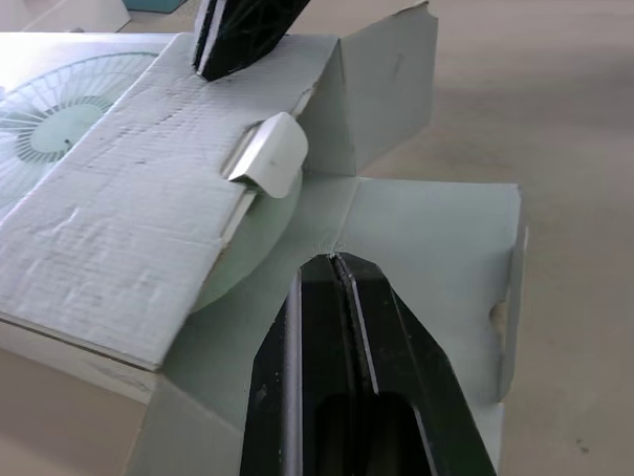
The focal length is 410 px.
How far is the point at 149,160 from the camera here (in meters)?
0.139

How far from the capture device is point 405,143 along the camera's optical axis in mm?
248

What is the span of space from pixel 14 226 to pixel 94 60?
0.105 meters

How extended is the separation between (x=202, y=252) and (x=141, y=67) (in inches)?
4.63

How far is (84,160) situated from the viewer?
145mm

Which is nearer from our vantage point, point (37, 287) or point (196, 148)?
point (37, 287)

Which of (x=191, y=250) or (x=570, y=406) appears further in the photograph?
(x=570, y=406)

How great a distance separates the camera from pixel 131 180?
0.439ft

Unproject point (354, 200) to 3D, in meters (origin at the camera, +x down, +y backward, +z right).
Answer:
(-0.020, -0.225, 0.020)

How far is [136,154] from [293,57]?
72 millimetres

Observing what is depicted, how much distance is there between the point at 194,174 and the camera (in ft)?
0.429

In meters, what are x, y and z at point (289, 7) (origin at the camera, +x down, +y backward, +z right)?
(-0.090, -0.161, -0.011)

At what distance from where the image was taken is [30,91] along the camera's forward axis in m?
0.185

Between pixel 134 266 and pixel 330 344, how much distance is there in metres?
0.070

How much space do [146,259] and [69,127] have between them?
0.089 meters

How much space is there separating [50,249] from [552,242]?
20.3 centimetres

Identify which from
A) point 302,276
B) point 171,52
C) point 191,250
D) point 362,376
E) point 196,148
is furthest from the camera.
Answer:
point 171,52

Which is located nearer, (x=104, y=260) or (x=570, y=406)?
(x=104, y=260)

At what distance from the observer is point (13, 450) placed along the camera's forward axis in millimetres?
174

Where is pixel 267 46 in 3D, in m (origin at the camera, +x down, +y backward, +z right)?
(-0.077, -0.164, -0.020)

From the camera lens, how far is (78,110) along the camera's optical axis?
16.9 centimetres

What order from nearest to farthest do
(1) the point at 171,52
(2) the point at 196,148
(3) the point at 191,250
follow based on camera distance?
1. (3) the point at 191,250
2. (2) the point at 196,148
3. (1) the point at 171,52

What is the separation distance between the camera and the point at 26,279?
0.114 m
